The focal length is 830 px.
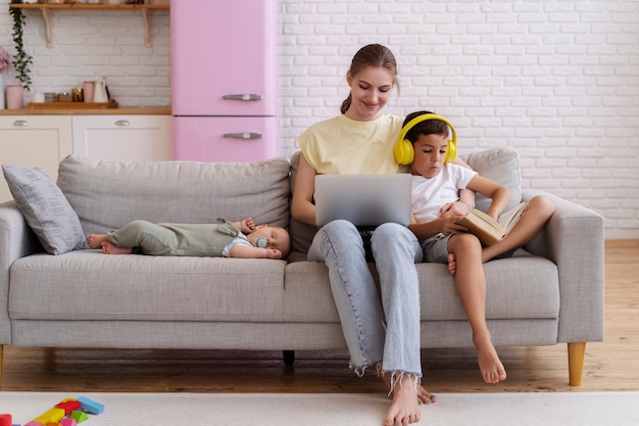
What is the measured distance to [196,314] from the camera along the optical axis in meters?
2.67

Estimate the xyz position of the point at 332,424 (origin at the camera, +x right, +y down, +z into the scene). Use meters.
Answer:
(0.04, 0.61, 2.39)

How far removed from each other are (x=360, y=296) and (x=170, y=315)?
2.06ft

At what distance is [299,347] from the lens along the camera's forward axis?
2.67 m

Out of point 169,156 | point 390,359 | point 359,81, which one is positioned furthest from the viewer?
point 169,156

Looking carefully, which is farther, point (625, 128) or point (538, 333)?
point (625, 128)

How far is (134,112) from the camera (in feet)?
17.3

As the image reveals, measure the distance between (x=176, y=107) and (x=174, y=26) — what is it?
1.64 feet

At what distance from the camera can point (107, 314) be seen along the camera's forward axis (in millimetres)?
2682

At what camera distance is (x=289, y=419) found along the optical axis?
2432 millimetres

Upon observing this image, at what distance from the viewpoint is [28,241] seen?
9.54 ft

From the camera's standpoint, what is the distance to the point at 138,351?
3.21 metres

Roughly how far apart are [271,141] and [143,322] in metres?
2.64

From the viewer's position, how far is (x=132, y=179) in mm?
3281

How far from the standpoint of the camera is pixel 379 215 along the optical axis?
2.70 metres

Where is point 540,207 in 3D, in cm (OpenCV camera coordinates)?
(75, -2, 279)

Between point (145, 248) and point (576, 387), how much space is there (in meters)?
1.54

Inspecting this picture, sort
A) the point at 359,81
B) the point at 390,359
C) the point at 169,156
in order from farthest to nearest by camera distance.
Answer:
the point at 169,156 → the point at 359,81 → the point at 390,359

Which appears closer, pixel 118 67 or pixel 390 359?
pixel 390 359

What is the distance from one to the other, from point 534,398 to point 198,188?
148cm

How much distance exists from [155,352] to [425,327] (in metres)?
1.13

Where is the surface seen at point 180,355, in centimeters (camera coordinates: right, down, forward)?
(-53, 54, 318)

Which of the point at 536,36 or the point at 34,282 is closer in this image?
the point at 34,282
